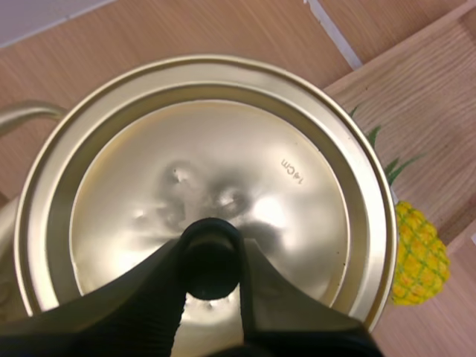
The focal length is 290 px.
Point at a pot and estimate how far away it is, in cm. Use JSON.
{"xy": [26, 113], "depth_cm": 11.5}
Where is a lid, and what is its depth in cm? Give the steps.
Pixel: (297, 187)
Endpoints: (28, 181), (389, 195)
Size in the image = √((389 − 28)² + (195 − 181)²) = 361 px
True size ≈ 16.3 cm
Distance = focal length × true size / size in the image = 290 × 16.3 / 361 = 13.1 cm
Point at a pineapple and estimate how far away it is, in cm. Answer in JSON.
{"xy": [418, 253], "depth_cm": 16.8}
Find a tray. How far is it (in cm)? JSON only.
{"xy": [416, 111], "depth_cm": 25.3}
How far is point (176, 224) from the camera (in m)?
0.137
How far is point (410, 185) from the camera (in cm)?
24.1
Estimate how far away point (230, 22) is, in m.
0.240
